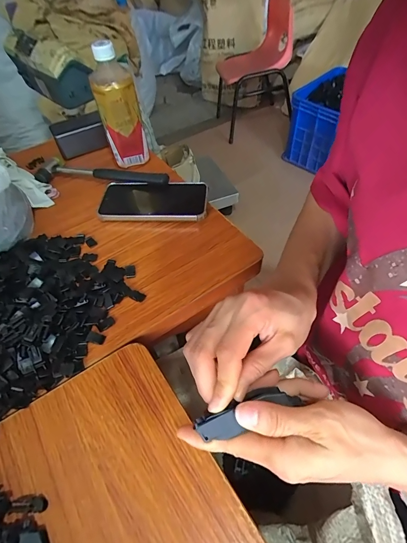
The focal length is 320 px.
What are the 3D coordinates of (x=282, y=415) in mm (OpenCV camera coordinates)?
(51, 93, 204)

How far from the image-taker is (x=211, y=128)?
169.5 centimetres

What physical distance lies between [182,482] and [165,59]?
234.5 centimetres

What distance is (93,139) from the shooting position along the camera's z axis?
1.939ft

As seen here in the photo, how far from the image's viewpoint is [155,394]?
1.078ft

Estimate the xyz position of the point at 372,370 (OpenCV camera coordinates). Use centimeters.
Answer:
(12.7, 7.5, 23.8)

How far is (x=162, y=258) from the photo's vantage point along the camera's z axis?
0.441m

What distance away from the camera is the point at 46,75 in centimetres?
75.7

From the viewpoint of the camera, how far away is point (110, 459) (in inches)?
11.61

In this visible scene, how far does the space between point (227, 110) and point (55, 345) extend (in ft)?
5.784

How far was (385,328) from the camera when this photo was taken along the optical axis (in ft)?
0.706

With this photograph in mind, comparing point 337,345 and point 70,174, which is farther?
point 70,174

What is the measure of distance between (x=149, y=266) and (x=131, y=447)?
220 millimetres

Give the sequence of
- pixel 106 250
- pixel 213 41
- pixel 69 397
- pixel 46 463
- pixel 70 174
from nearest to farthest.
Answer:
1. pixel 46 463
2. pixel 69 397
3. pixel 106 250
4. pixel 70 174
5. pixel 213 41

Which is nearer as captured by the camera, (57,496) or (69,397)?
(57,496)

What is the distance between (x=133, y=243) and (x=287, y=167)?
140.4cm

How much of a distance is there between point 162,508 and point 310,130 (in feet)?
4.584

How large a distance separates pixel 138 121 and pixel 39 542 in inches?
20.57

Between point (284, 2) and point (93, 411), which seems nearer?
point (93, 411)

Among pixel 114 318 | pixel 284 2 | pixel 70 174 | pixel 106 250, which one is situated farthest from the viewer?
pixel 284 2

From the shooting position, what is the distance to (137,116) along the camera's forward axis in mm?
498

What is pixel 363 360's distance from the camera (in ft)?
0.799

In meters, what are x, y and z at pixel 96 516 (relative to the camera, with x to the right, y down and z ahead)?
(-0.092, 0.209, 0.269)
